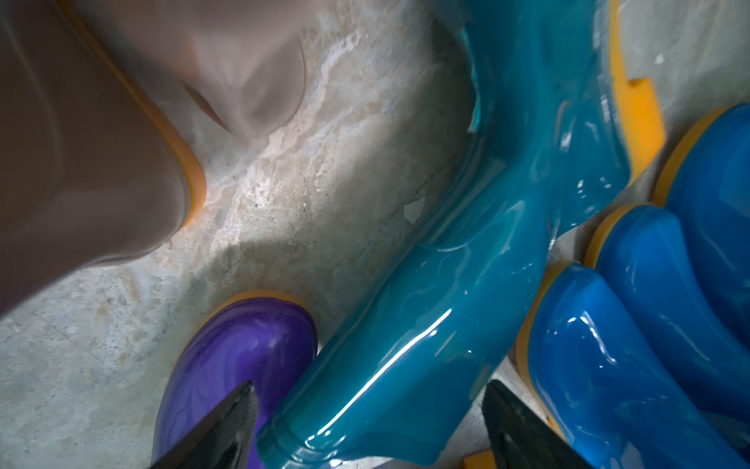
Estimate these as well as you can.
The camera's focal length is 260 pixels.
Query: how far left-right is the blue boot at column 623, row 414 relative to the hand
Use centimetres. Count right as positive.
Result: +19.9
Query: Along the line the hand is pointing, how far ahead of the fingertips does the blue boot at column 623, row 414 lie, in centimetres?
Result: 6.3
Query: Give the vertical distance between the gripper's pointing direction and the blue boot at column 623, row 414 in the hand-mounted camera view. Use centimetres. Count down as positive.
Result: +11.9
